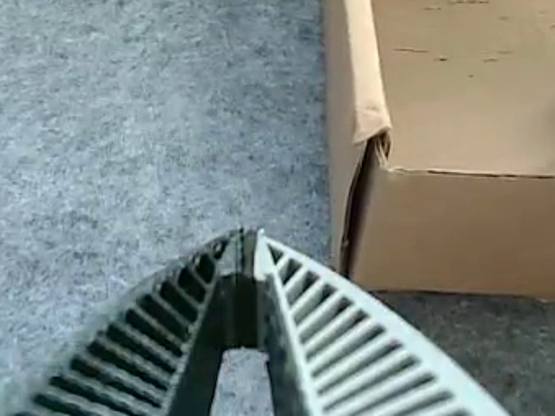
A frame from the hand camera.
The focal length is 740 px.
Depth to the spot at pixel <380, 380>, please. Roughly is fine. 4 in
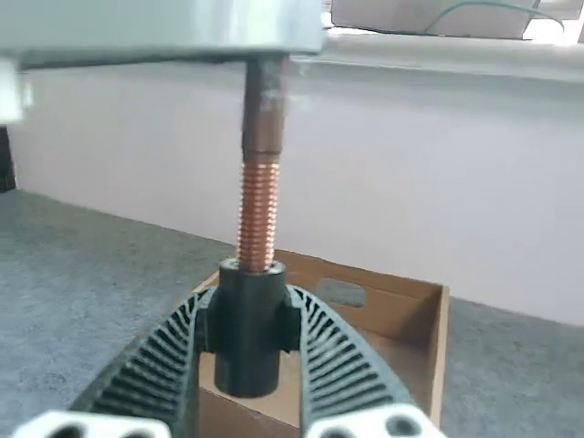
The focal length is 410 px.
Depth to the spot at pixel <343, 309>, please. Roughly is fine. 16 in
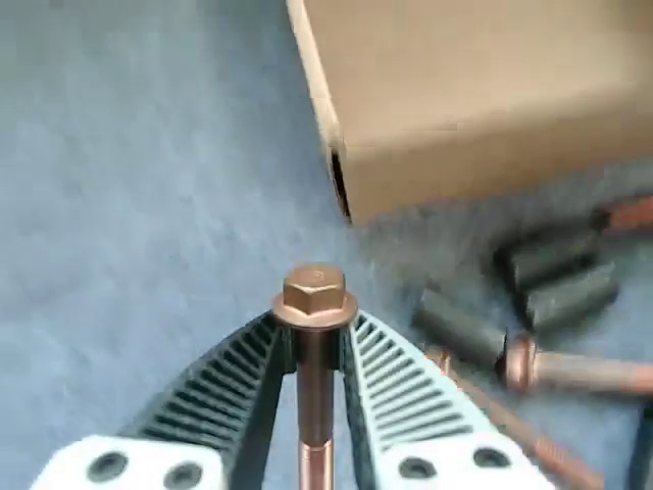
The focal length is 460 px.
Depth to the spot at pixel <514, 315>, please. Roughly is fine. 7 in
